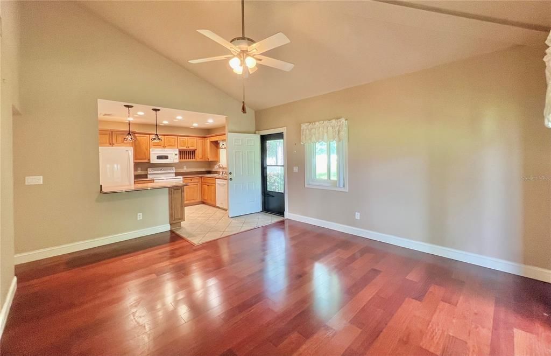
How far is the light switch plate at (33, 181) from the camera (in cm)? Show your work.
Edge pixels: (24, 180), (42, 180)
True size ≈ 25.2 cm
Apparent size = 42 - 24 = 18 px
Focal length ≈ 230 px
Distance = focal length × true size / apparent size = 230 × 25.2 / 18 = 322.0 cm
